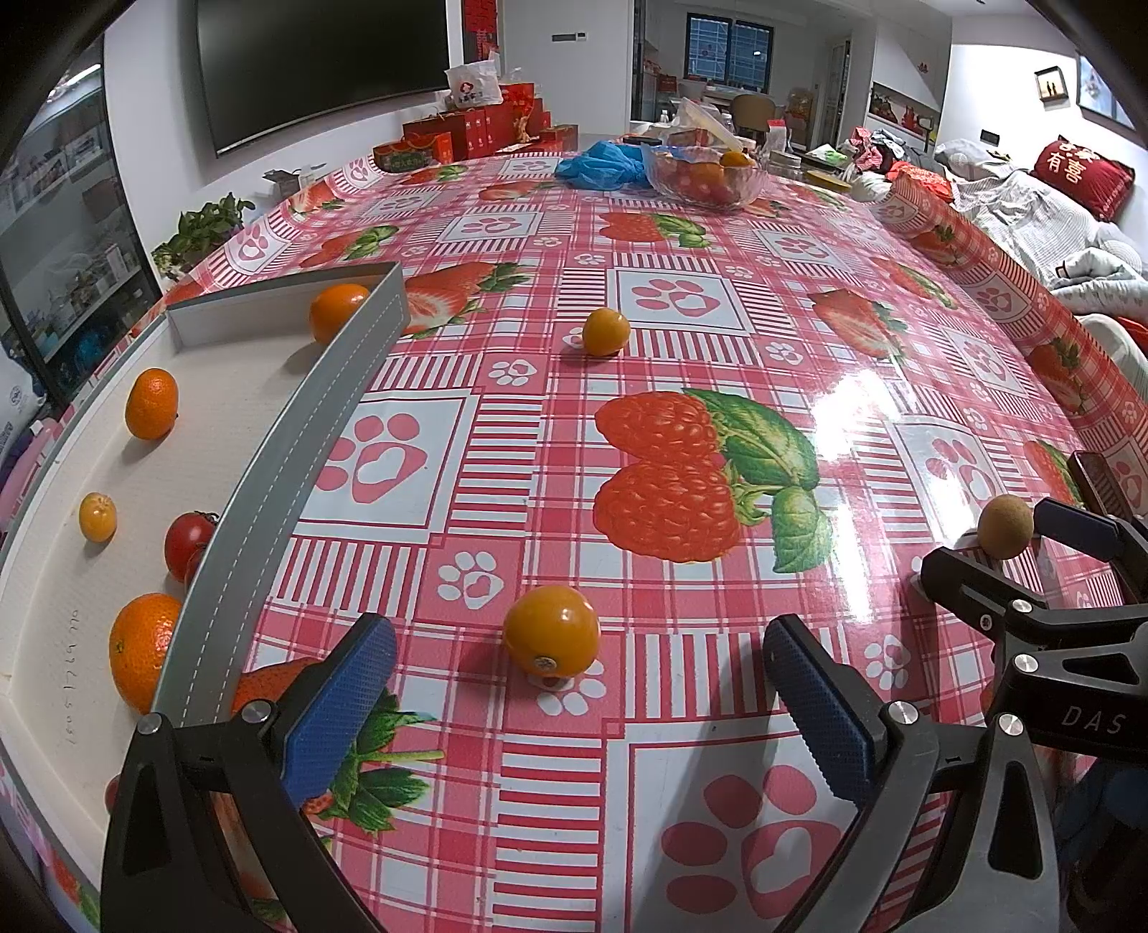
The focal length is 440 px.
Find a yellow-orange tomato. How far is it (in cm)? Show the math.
Location: (552, 626)
Opposite edges: (503, 631), (598, 631)
Apparent size = 598 - 503 = 95 px
Actual size ≈ 2.2 cm
Distance = focal length * actual size / apparent size = 440 * 2.2 / 95 = 10.2 cm
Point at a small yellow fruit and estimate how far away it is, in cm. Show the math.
Location: (608, 329)
Opposite edges: (582, 331), (630, 331)
Apparent size = 630 - 582 = 48 px
Actual size ≈ 2.0 cm
Distance = focal length * actual size / apparent size = 440 * 2.0 / 48 = 18.3 cm
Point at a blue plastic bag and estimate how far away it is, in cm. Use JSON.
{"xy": [608, 166], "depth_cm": 36.8}
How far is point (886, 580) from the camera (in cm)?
12.2
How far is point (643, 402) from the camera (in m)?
0.172
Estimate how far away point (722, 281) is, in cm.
24.1
